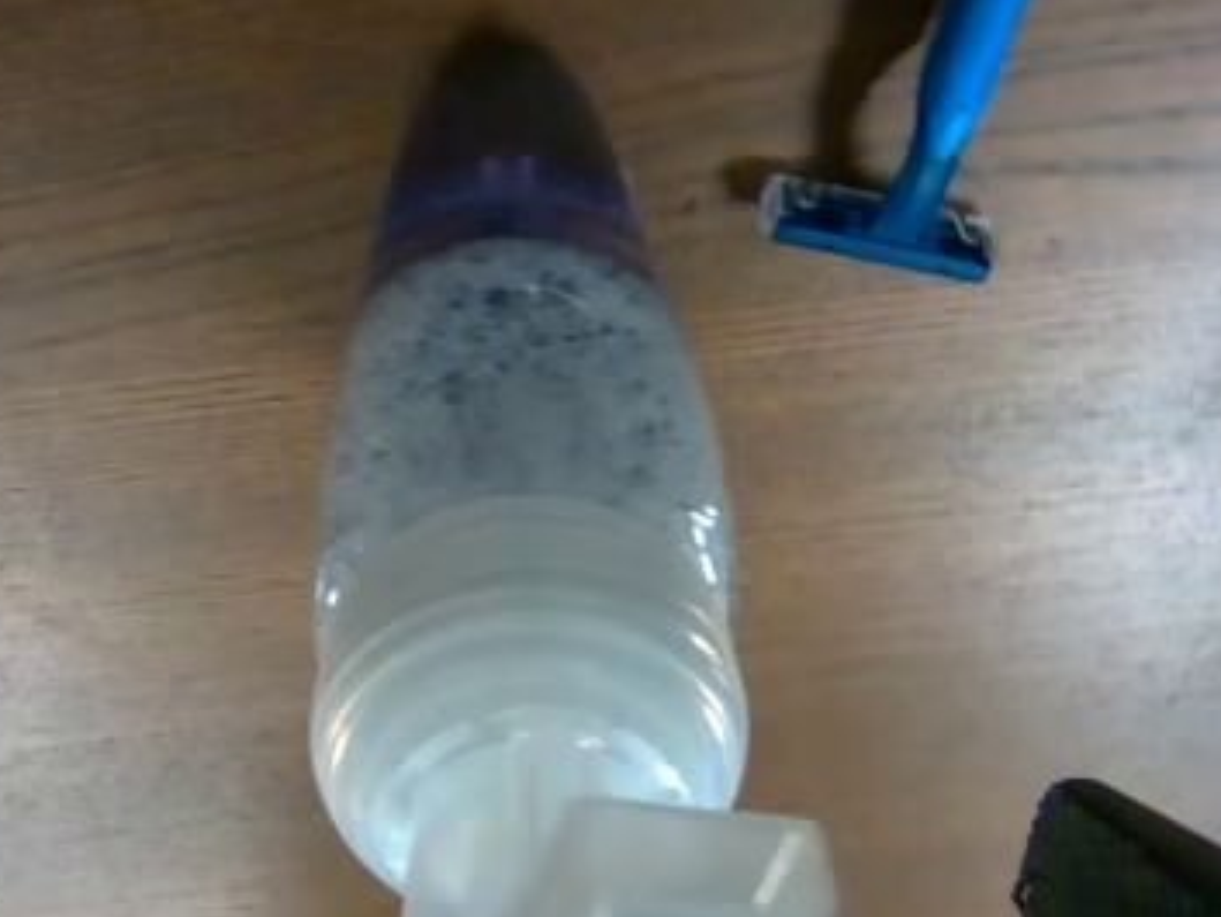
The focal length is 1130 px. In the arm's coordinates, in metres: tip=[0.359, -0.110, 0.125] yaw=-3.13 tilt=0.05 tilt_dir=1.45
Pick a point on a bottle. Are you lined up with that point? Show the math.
Bottle: pixel (520, 482)
Going straight down, the gripper lands at: (493, 846)
Offset right in the picture ~ 0.002 m
Offset up in the picture ~ 0.021 m
Picture right, in the arm's axes = (cos(yaw), sin(yaw)) = (cos(-3.13), sin(-3.13)) = (-1.000, -0.012)
Picture up, in the arm's axes = (-sin(yaw), cos(yaw)) = (0.012, -1.000)
Move = offset right * picture right + offset up * picture up = 0.002 * (-1.000, -0.012) + 0.021 * (0.012, -1.000) = (-0.002, -0.021) m
New position = tip + move = (0.359, -0.110) + (-0.002, -0.021) = (0.357, -0.131) m
Distance to move = sqrt((-0.002)**2 + (-0.021)**2) = 0.021 m
Lined up (within 0.02 m)? 0.021 >= 0.02, so no
